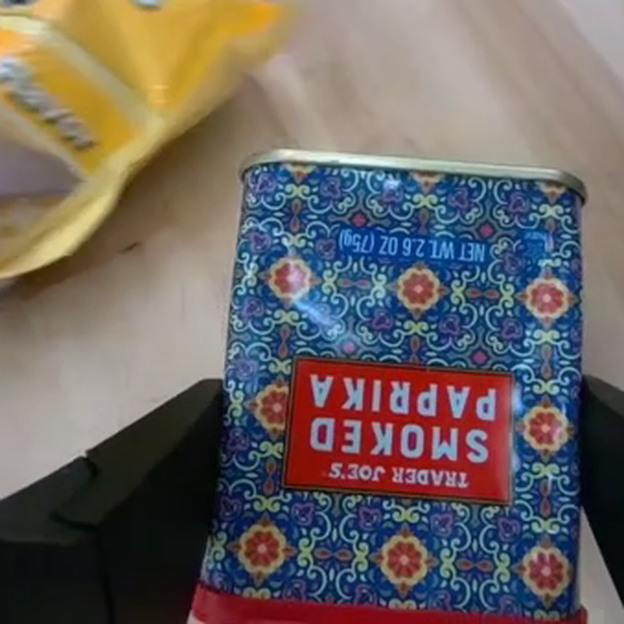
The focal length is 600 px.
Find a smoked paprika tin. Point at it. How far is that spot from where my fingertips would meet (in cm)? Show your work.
Where the fingertips would meet: pixel (399, 402), depth ≈ 11.0 cm
Smoked paprika tin: pixel (405, 376), depth ≈ 9.4 cm
Ahead = object depth - fingertip depth = 9.4 - 11.0 = -1.6 cm
Right of the fingertips ≈ 0.0 cm
Down from the fingertips ≈ -0.7 cm
Total distance = sqrt(ahead^2 + right^2 + down^2) = sqrt((-1.6)^2 + 0.0^2 + (-0.7)^2) = 1.7 cm
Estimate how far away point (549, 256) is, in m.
0.097
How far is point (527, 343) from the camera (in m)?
0.095
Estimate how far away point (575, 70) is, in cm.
16.0
